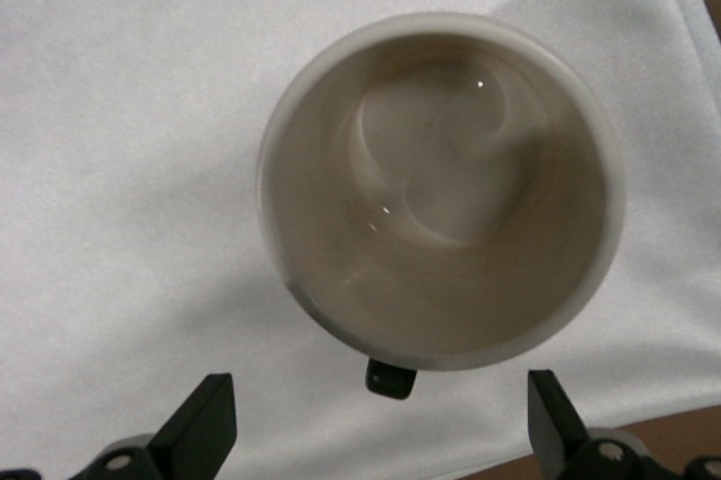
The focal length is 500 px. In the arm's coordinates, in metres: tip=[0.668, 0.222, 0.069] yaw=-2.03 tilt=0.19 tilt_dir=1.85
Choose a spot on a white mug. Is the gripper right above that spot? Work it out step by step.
White mug: at (442, 169)
Going straight down, the gripper lands at: (384, 373)
Gap right in the picture ≈ 0.015 m
Gap up in the picture ≈ 0.059 m
Picture right, in the arm's axes = (cos(yaw), sin(yaw)) = (cos(-2.03), sin(-2.03)) = (-0.443, -0.896)
Picture up, in the arm's axes = (-sin(yaw), cos(yaw)) = (0.896, -0.443)
Move = gap right × picture right + gap up × picture up = 0.015 × (-0.443, -0.896) + 0.059 × (0.896, -0.443) = (0.046, -0.040) m
New position = tip + move = (0.668, 0.222) + (0.046, -0.040) = (0.714, 0.182) m
Length of the move = √(0.046² + (-0.040)²) = 0.061 m
Lined up (within 0.02 m)? 0.061 ≥ 0.02, so no
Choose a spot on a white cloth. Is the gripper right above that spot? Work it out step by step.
White cloth: at (164, 9)
Going straight down, the gripper lands at: (384, 373)
Gap right in the picture ≈ -0.101 m
Gap up in the picture ≈ 0.124 m
Picture right, in the arm's axes = (cos(yaw), sin(yaw)) = (cos(-2.03), sin(-2.03)) = (-0.443, -0.896)
Picture up, in the arm's axes = (-sin(yaw), cos(yaw)) = (0.896, -0.443)
Move = gap right × picture right + gap up × picture up = -0.101 × (-0.443, -0.896) + 0.124 × (0.896, -0.443) = (0.156, 0.036) m
New position = tip + move = (0.668, 0.222) + (0.156, 0.036) = (0.824, 0.258) m
Length of the move = √(0.156² + 0.036²) = 0.160 m
Lined up (within 0.02 m)? 0.160 ≥ 0.02, so no
